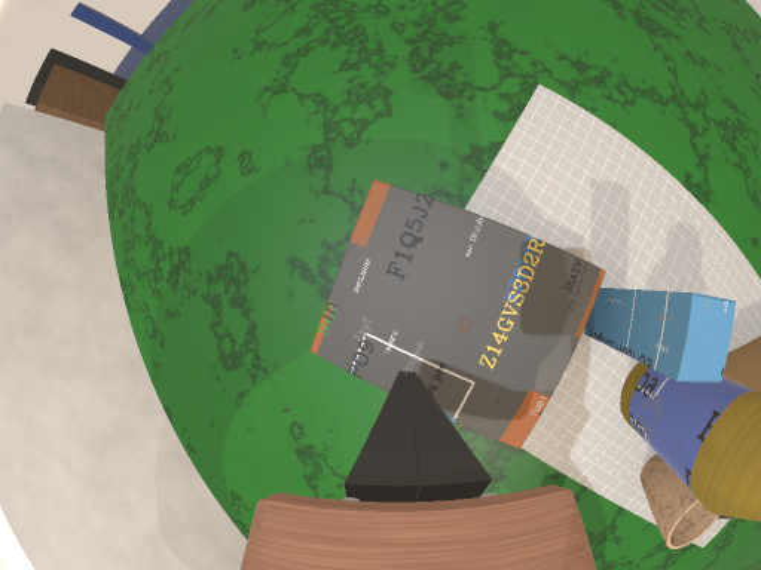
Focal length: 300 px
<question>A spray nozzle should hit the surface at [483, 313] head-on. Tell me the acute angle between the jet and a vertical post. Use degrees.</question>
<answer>0°.</answer>
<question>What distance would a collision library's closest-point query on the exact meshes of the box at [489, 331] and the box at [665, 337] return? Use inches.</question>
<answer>0.3 in.</answer>
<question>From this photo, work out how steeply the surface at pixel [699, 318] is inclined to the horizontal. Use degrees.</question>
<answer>2°.</answer>
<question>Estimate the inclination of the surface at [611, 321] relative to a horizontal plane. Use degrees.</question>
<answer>90°.</answer>
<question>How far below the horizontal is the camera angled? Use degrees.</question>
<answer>73°.</answer>
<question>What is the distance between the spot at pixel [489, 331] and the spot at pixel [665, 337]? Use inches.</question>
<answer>3.2 in.</answer>
